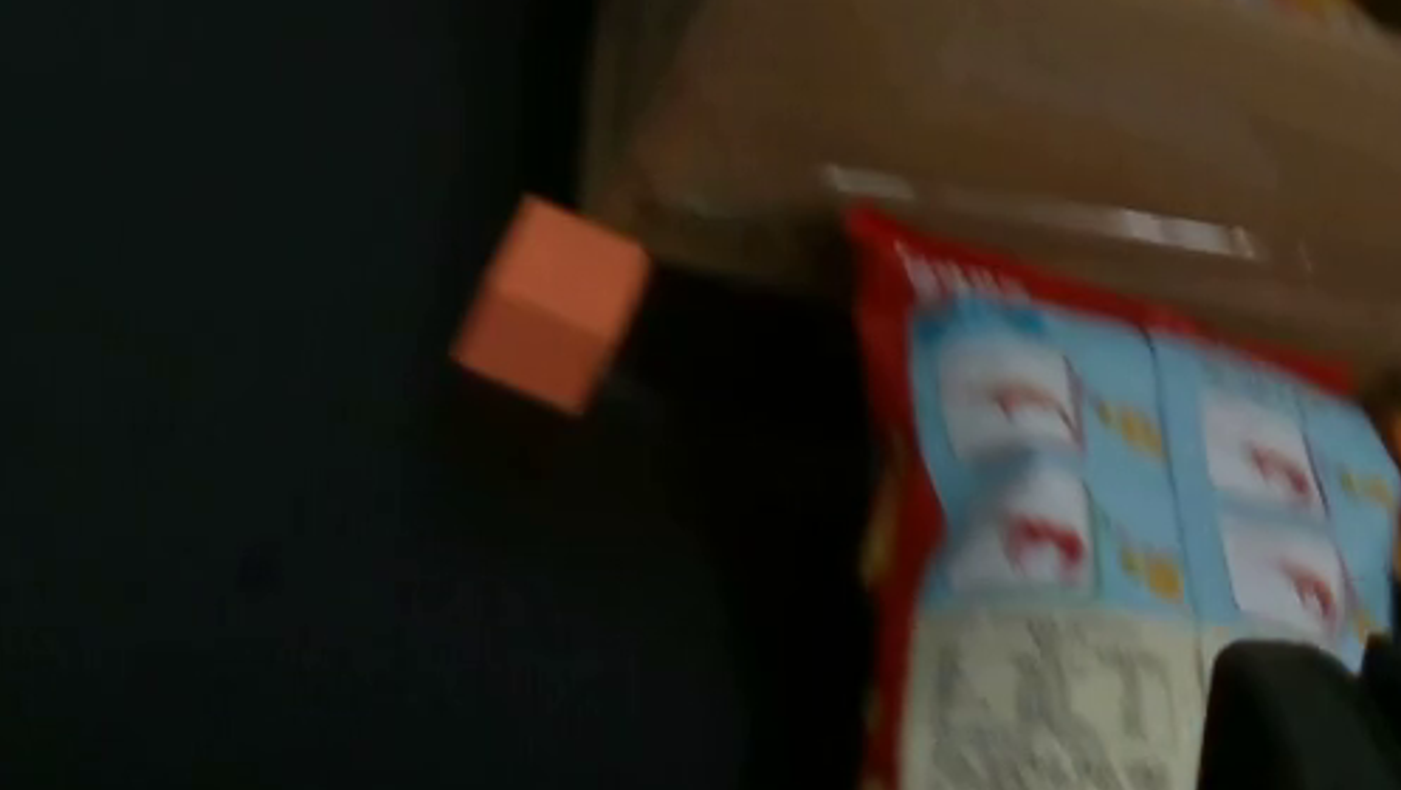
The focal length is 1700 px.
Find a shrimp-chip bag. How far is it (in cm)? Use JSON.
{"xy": [1055, 596], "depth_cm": 38.2}
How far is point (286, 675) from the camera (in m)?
0.393
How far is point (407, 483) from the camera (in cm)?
43.6
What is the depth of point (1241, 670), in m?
0.109
